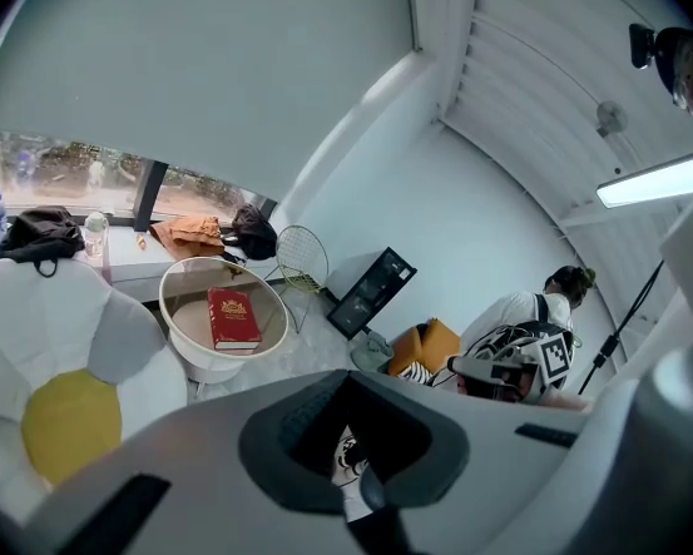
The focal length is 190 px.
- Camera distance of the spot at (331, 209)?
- 170.6 cm
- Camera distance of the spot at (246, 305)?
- 74.2 cm
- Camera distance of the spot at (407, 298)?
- 215.3 cm
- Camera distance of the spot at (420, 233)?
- 205.9 cm
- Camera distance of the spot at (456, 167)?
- 187.9 cm
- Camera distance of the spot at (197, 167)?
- 70.0 cm
